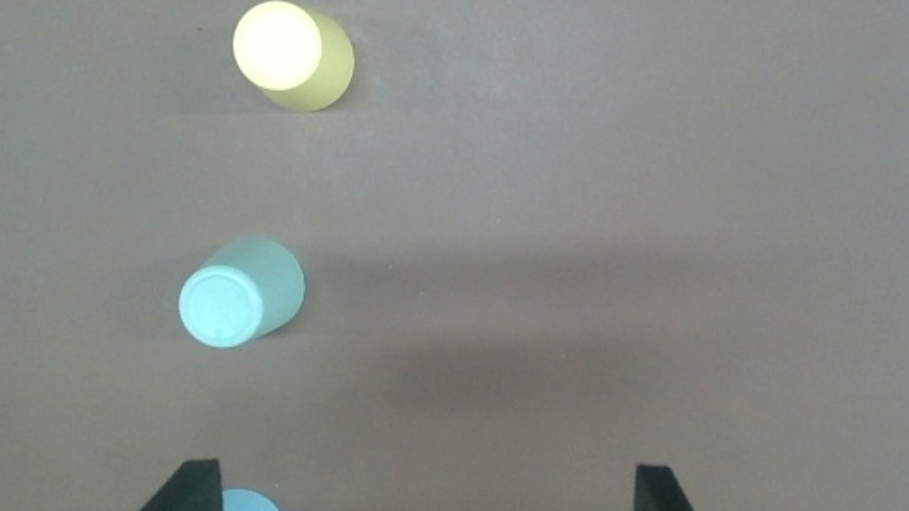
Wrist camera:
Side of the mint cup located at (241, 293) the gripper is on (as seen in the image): right
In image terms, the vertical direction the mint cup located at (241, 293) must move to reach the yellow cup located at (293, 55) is up.
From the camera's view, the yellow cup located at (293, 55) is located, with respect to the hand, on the left.
